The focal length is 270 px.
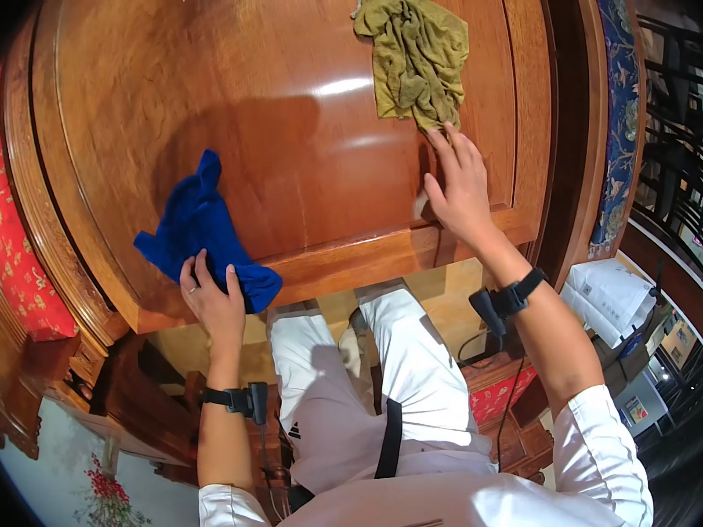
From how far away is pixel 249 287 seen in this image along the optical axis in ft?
1.461

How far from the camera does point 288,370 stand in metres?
0.562

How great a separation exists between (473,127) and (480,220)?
0.169 metres

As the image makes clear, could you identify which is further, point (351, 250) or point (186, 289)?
point (351, 250)

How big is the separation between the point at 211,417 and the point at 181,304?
257 millimetres

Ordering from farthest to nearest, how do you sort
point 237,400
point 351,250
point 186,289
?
point 351,250
point 186,289
point 237,400

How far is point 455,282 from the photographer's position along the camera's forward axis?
1273 mm

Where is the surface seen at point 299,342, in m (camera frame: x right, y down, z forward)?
(-0.124, 0.188, 0.621)

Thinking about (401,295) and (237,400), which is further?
(401,295)

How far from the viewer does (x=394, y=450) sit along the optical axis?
364 millimetres

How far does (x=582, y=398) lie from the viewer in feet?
0.605

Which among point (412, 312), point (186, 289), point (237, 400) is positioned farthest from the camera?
point (412, 312)

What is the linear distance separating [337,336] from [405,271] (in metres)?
0.879

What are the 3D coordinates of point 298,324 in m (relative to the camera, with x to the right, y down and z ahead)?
(-0.137, 0.157, 0.676)

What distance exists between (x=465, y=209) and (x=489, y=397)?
139.0 cm

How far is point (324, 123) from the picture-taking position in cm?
33.1

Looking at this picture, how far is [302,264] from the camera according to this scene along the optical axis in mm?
455

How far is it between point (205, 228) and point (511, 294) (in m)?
0.435

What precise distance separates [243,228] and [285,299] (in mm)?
169

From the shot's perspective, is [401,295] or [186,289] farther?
[401,295]

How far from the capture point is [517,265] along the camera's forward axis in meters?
0.293

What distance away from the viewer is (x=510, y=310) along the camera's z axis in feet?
0.942

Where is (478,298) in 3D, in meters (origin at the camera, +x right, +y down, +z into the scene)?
(0.173, 0.048, 0.340)
